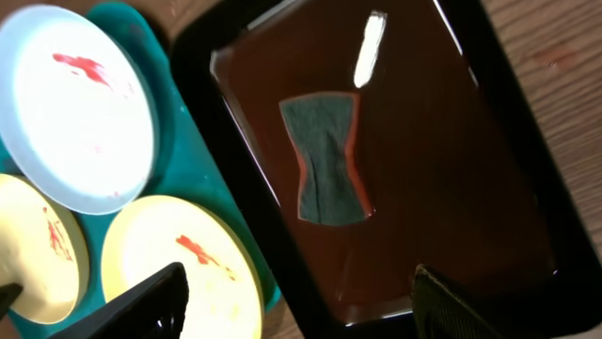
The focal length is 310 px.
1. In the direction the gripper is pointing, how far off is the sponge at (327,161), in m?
I'd say 0.119 meters.
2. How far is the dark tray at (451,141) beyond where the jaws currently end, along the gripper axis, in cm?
12.1 centimeters.
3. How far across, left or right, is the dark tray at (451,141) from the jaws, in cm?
About 10.2 centimeters to the right, I think.
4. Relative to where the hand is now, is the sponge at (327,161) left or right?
Right, judging by the image.
